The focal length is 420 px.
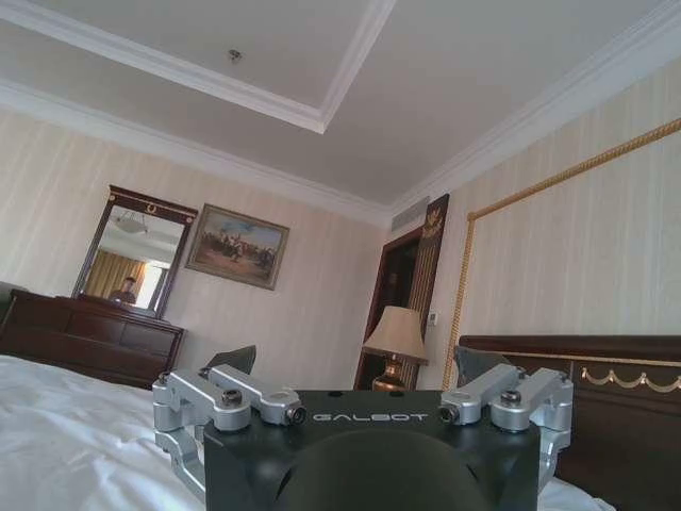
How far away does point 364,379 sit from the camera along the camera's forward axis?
12.089ft

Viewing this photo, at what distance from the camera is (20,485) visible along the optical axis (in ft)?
2.030

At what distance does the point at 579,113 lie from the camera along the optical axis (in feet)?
6.502

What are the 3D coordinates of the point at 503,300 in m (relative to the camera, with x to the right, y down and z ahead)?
(0.858, 0.218, 2.122)

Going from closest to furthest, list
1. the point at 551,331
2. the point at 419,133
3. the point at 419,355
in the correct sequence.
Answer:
1. the point at 551,331
2. the point at 419,355
3. the point at 419,133

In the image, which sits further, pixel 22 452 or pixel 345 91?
pixel 345 91

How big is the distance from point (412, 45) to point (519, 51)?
20.39 inches

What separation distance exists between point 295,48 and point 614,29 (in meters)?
1.621

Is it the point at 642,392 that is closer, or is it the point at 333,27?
the point at 642,392

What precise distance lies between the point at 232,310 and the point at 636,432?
118.18 inches

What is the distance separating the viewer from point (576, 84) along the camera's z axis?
6.684 feet

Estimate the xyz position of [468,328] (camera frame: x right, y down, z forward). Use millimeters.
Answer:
(753, 398, 2354)

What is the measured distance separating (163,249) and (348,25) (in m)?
2.343

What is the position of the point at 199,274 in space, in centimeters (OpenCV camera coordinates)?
(-118.4, 14.0, 362.6)

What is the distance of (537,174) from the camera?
2.147 meters

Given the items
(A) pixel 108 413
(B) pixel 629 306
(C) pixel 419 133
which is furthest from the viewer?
(C) pixel 419 133

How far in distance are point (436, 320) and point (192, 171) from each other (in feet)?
8.247

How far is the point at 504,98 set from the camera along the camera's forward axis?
2.334 m

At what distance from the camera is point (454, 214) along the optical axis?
290.4 centimetres

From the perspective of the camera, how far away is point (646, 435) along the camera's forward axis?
124.8cm

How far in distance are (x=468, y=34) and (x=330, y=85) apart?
3.384 feet

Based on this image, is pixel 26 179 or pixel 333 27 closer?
pixel 333 27

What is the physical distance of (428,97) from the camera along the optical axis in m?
2.464
